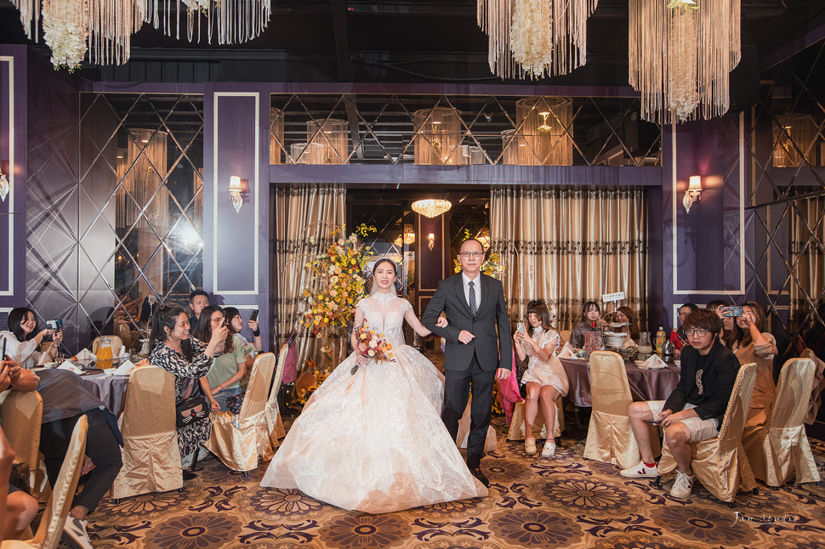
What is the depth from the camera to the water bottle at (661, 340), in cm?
452.3
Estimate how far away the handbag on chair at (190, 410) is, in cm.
356.6
